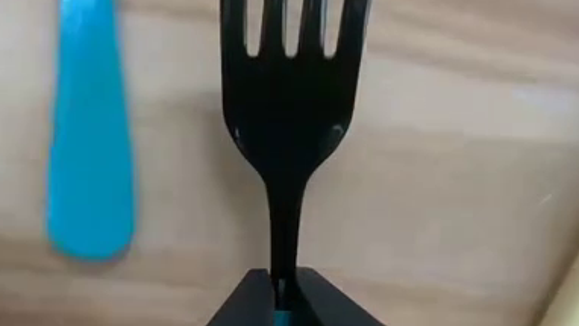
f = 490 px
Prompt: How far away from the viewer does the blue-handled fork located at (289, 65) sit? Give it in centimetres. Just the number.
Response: 9.3

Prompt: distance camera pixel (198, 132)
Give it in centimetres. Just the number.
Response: 10.9

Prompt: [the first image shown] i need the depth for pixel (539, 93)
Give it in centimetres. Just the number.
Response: 11.6

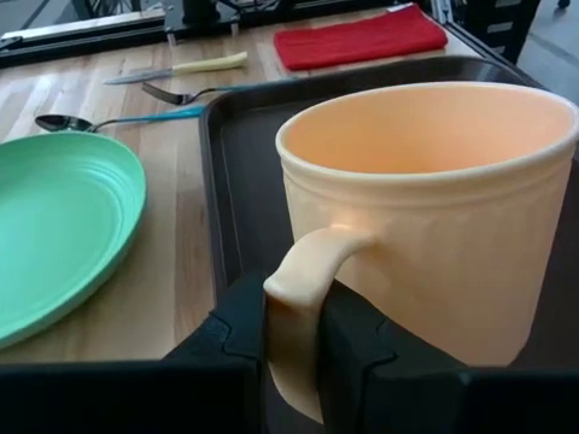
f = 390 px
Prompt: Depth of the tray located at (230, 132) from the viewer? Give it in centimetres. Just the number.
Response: 44.5

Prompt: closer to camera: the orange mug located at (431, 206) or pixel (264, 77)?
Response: orange mug located at (431, 206)

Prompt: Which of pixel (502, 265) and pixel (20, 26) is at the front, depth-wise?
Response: pixel (502, 265)

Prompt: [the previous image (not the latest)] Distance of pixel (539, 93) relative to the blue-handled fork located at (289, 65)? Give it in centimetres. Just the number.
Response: 5.9

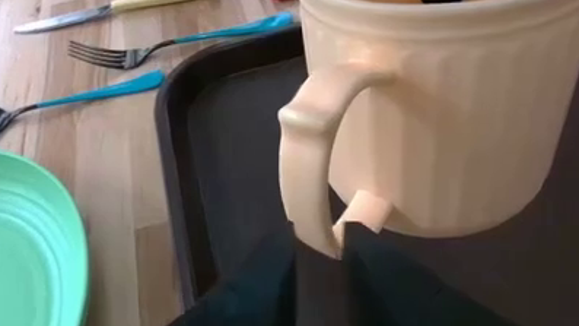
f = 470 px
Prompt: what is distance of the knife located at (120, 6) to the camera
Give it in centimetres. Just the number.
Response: 48.4

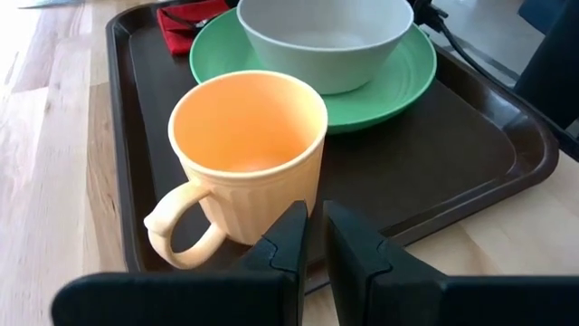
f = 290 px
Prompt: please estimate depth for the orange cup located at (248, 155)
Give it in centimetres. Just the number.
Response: 22.9

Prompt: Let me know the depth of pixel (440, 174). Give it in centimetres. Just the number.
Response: 25.0

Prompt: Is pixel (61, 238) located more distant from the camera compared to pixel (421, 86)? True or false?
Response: False

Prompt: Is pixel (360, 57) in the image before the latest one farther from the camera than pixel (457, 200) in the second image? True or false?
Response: True

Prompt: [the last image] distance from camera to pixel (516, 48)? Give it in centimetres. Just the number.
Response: 209.4

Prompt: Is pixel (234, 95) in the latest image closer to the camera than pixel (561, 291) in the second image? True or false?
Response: True

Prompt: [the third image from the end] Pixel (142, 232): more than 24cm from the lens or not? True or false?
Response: True

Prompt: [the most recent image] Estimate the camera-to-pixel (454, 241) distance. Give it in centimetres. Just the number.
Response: 21.3

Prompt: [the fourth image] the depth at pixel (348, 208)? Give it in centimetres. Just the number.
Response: 23.0

